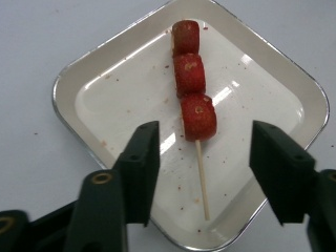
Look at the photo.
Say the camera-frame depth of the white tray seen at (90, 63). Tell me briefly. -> Depth: 164 mm.
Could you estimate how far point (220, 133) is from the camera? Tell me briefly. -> About 160 mm from the camera.
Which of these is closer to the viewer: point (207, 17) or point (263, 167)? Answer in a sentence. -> The nearer one is point (263, 167).
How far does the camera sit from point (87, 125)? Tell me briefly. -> Somewhere near 158 mm.
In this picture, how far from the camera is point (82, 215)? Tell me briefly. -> Close to 56 mm.
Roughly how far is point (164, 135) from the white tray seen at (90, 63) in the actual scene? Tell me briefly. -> Around 73 mm, point to point.
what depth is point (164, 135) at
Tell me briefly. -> Looks like 157 mm.
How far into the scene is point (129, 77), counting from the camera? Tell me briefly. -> Looks like 173 mm.
